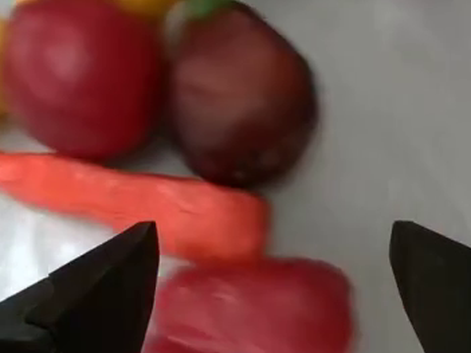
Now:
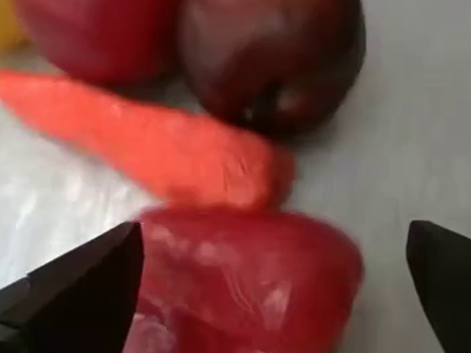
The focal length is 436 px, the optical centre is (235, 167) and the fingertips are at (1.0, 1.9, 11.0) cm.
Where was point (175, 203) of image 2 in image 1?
[180, 257]
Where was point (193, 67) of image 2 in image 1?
[188, 143]
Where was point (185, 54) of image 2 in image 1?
[179, 132]
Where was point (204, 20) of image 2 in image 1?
[195, 105]
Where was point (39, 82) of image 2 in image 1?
[29, 163]
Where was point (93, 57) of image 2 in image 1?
[86, 137]
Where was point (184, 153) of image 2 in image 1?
[186, 217]
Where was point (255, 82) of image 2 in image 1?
[244, 151]
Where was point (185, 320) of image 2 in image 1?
out of view
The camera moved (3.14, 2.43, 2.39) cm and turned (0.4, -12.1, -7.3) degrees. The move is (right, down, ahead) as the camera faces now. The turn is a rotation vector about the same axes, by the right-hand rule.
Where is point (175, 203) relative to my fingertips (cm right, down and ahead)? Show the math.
Match in image 1: (180, 257)
Lens distortion: small
Corrected for the turn = (180, 257) rotated by (-0.4, 12.1, 7.3) degrees = (261, 258)
Shift in x = 261 - 175 = 86 px
Pixels from centre = 261 - 235 = 26 px
Depth = (focal length * move right - pixels from centre * move ahead) / shift = (436 * 3.14 - 26 * 2.39) / 86 = (1369.04 - 62.14) / 86 = 1306.9 / 86 = 15.2 cm
Right of the camera = (x - centre x) * depth / focal length = (175 - 235) * 15.2 / 436 = -2.1 cm
Down from the camera = (y - centre y) * depth / focal length = (203 - 167) * 15.2 / 436 = 1.3 cm
From the fingertips = (right, down, depth) - fingertips = (-2.1, 1.3, 15.2) - (1.0, 1.9, 11.0) = (-3.1, -0.6, 4.2) cm
Between the fingers? no
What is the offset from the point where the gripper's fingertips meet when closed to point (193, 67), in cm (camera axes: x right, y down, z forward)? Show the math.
Match in image 1: (188, 143)
Lens distortion: small
Corrected for the turn = (188, 143) rotated by (-0.4, 12.1, 7.3) degrees = (283, 146)
Shift in x = 283 - 193 = 90 px
Pixels from centre = 283 - 235 = 48 px
Depth = (focal length * move right - pixels from centre * move ahead) / shift = (436 * 3.14 - 48 * 2.39) / 90 = (1369.04 - 114.72) / 90 = 1254.32 / 90 = 13.9 cm
Right of the camera = (x - centre x) * depth / focal length = (193 - 235) * 13.9 / 436 = -1.3 cm
Down from the camera = (y - centre y) * depth / focal length = (67 - 167) * 13.9 / 436 = -3.2 cm
From the fingertips = (right, down, depth) - fingertips = (-1.3, -3.2, 13.9) - (1.0, 1.9, 11.0) = (-2.3, -5.1, 2.9) cm
Between the fingers? no
